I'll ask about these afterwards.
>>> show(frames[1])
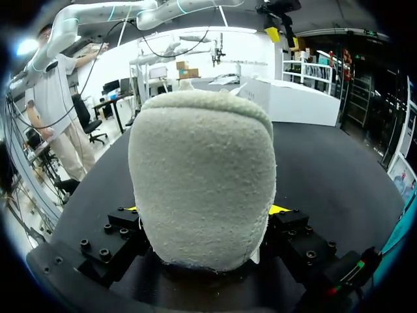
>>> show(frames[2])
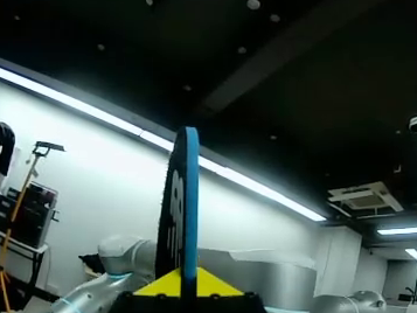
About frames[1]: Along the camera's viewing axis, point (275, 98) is 0.30 metres out.
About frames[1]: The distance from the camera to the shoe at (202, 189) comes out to 0.05 metres.
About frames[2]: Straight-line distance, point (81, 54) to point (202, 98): 1.82 metres.
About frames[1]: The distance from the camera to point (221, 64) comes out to 3.37 metres.
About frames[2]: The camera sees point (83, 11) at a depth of 2.30 metres.
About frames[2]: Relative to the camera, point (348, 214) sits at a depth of 4.32 metres.
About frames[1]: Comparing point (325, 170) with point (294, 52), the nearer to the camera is point (325, 170).
